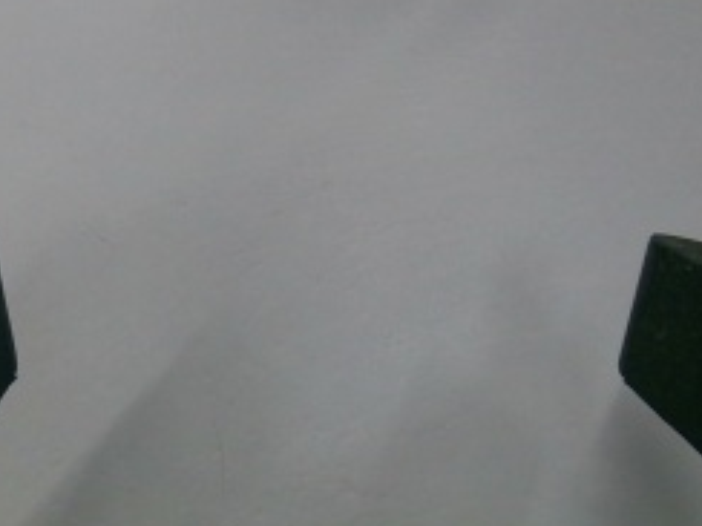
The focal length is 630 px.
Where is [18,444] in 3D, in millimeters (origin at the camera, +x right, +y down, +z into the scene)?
(-64, 35, 114)

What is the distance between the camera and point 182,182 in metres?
0.15

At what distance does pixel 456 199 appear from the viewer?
14.5 cm

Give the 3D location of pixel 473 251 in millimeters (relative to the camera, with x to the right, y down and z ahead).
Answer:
(25, -2, 137)

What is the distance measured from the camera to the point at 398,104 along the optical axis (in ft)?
0.53

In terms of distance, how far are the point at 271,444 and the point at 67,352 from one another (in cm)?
4.8

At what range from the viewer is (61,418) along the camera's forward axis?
11.7 centimetres

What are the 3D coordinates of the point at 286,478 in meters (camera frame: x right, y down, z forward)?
(-0.012, 0.039, 0.111)

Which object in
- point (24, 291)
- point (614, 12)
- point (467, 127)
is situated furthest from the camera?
point (614, 12)

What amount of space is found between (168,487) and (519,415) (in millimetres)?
65

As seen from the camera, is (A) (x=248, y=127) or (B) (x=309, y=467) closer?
(B) (x=309, y=467)

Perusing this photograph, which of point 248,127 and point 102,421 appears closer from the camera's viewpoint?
point 102,421

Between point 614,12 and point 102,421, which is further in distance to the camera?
point 614,12

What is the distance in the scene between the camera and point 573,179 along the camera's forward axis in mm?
147

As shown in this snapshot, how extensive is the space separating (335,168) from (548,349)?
0.205 feet

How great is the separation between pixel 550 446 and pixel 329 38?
12.0cm

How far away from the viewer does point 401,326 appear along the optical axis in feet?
0.42

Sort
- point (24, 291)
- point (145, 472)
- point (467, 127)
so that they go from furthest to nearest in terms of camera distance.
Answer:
1. point (467, 127)
2. point (24, 291)
3. point (145, 472)

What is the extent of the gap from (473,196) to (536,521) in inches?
2.71

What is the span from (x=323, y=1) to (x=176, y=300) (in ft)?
0.34

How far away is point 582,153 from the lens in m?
0.15

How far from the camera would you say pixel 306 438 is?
115 millimetres

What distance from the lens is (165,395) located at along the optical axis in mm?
119
